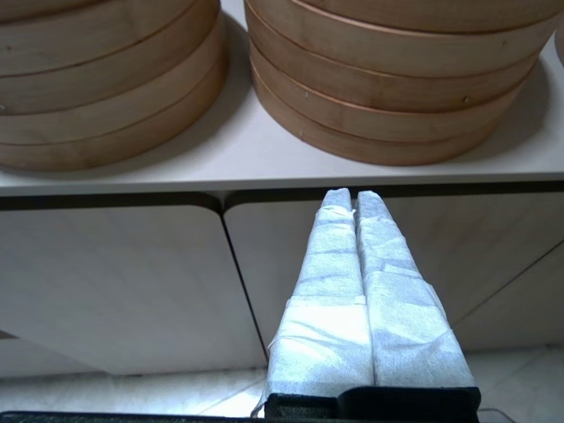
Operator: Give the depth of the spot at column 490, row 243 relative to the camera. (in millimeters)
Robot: approx. 423 mm
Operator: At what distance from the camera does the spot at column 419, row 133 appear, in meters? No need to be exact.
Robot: approx. 0.28 m
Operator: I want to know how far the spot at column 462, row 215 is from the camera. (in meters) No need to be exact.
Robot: approx. 0.37 m
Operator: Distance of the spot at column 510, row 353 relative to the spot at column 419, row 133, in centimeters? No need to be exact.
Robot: approx. 99 cm
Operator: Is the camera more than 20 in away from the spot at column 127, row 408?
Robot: yes
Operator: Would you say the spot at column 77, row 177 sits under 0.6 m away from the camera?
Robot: yes
